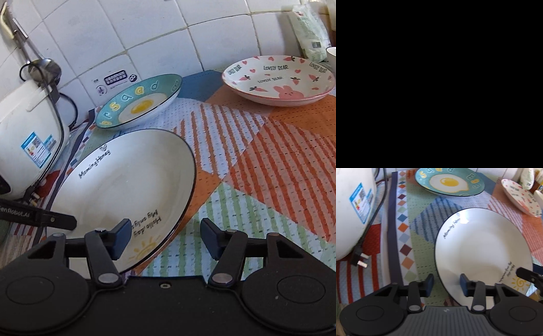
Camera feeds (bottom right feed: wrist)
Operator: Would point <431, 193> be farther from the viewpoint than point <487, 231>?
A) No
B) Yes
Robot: B
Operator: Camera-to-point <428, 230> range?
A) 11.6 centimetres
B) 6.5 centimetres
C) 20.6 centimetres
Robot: C
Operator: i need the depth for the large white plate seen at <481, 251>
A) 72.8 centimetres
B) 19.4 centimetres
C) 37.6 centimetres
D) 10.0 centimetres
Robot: B
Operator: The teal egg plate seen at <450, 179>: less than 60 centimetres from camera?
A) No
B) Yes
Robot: B
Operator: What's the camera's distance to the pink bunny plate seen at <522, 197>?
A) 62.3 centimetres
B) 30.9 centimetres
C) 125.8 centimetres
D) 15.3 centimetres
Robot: B
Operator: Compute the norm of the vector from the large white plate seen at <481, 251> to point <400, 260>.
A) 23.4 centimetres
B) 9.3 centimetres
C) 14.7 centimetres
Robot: C
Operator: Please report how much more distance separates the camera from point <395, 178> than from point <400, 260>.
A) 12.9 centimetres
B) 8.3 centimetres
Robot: B
